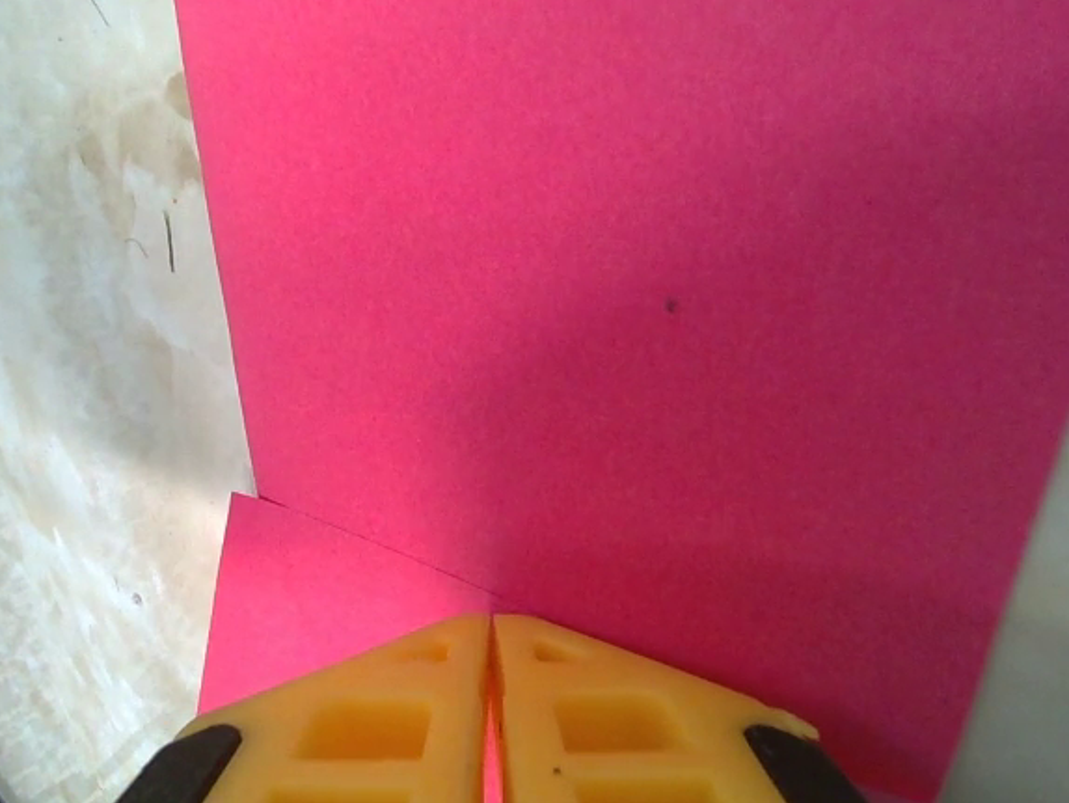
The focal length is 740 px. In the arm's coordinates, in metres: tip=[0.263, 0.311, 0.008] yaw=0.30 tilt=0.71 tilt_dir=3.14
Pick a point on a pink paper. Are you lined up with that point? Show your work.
Pink paper: at (650, 243)
Going straight down, the gripper lands at: (497, 648)
Offset right in the picture ≈ 0.020 m
Offset up in the picture ≈ 0.052 m
Picture right, in the arm's axes = (cos(yaw), sin(yaw)) = (cos(0.30), sin(0.30)) = (0.955, 0.296)
Picture up, in the arm's axes = (-sin(yaw), cos(yaw)) = (-0.296, 0.955)
Move = offset right · picture right + offset up · picture up = 0.020 · (0.955, 0.296) + 0.052 · (-0.296, 0.955) = (0.004, 0.056) m
Goal = tip + move = (0.263, 0.311) + (0.004, 0.056) = (0.267, 0.367) m
Length of the move = √(0.004² + 0.056²) = 0.056 m
Lined up (within 0.02 m)? 0.056 ≥ 0.02, so no
